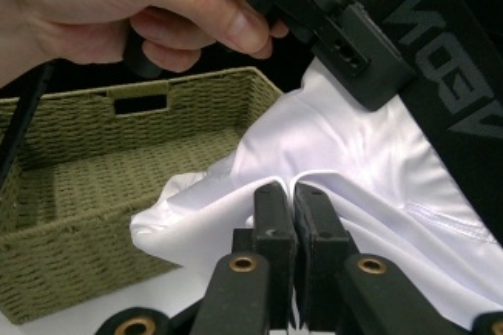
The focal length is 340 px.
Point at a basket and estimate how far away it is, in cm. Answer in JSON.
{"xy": [101, 155], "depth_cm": 53.3}
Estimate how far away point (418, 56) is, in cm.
12.8
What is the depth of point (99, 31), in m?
0.176
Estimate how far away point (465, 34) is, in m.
0.120
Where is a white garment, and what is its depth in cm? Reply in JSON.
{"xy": [354, 150], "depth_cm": 13.6}
